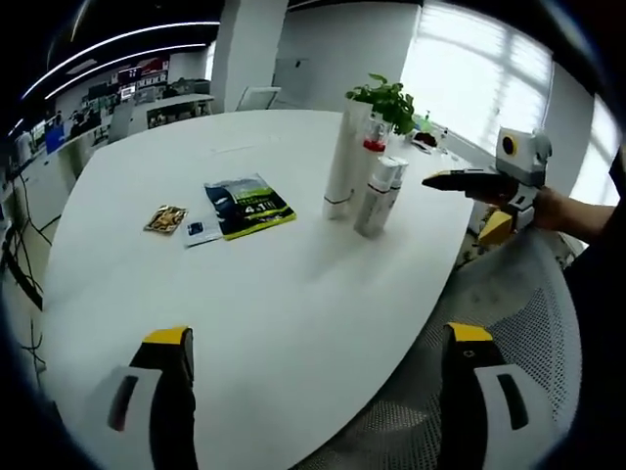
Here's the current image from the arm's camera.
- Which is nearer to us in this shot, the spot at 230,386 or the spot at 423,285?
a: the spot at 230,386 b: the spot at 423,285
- a
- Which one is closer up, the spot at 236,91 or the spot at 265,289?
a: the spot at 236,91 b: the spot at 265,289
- b
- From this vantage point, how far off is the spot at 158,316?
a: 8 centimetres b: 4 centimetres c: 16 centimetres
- c
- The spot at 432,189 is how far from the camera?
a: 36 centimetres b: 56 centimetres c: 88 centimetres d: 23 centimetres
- b
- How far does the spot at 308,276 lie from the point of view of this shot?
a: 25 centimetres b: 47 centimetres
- a
